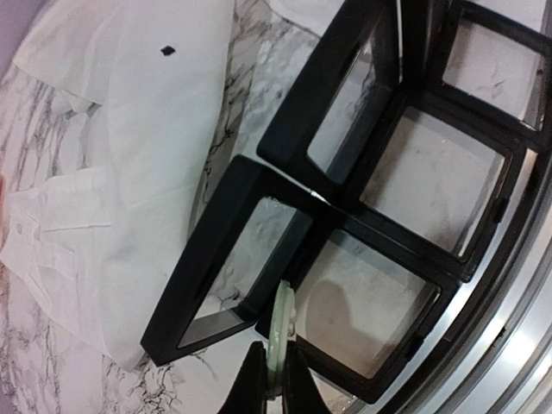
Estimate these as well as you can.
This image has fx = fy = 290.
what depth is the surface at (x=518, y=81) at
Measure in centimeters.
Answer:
about 10.8 cm
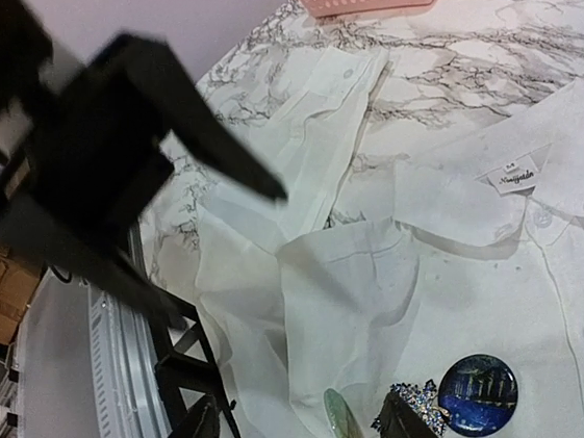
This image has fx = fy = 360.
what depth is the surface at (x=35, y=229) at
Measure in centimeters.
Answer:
about 10.1 cm
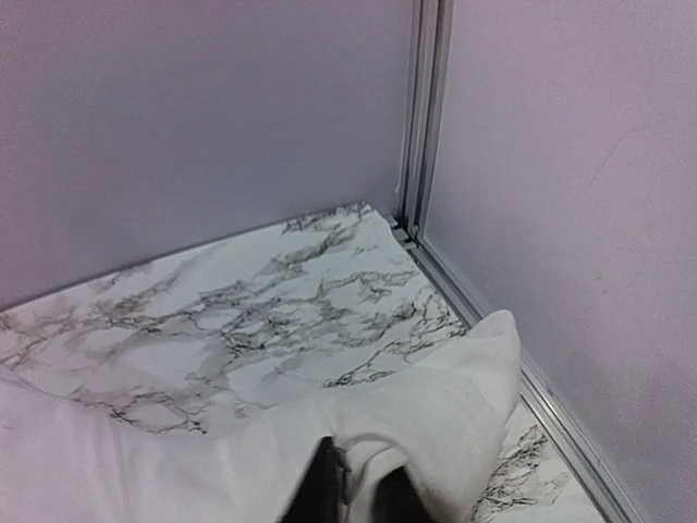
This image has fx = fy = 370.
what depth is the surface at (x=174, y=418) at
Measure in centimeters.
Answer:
about 26.3 cm
